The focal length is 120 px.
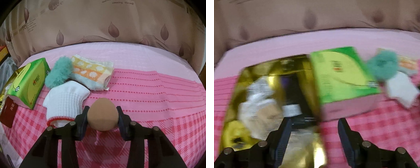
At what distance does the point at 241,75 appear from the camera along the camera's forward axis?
25.4 centimetres

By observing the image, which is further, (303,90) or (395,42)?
(395,42)

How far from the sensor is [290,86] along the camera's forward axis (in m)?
0.240

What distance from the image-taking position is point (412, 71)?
23.7 cm

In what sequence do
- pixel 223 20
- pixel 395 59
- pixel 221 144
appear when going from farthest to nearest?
pixel 223 20 → pixel 395 59 → pixel 221 144

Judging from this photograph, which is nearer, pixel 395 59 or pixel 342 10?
pixel 395 59

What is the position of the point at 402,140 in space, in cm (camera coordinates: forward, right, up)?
(16.0, 15.2, -9.7)

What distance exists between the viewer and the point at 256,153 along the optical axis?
61mm

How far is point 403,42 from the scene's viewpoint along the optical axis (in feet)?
1.205

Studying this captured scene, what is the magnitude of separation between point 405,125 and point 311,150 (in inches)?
7.14

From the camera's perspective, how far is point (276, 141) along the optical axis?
7.6cm

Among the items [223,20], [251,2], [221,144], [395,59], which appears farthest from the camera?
[223,20]

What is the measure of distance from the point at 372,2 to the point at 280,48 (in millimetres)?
380

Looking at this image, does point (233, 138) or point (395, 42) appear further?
point (395, 42)

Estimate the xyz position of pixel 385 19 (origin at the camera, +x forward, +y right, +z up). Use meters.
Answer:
(0.397, 0.285, 0.267)

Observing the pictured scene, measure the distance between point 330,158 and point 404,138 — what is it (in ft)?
0.452

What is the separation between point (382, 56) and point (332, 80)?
14.5 centimetres

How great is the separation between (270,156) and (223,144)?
15.7 centimetres

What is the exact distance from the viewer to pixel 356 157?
0.217ft

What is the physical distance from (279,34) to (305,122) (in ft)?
1.286

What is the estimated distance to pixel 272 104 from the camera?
0.202 m

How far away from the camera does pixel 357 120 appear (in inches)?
8.01

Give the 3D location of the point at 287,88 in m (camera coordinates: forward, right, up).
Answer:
(0.236, -0.057, -0.008)
